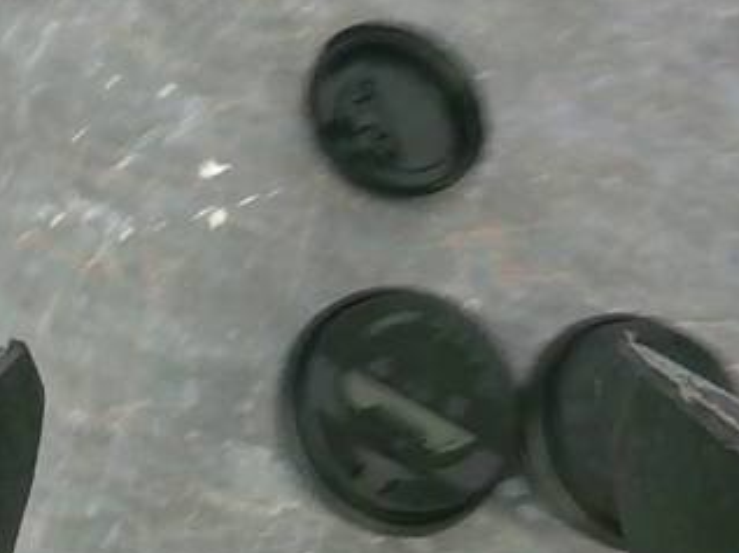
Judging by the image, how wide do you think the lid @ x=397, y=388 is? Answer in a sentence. That'd be about 3.3 inches.
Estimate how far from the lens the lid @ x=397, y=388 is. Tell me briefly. Maybe 14.0 inches.
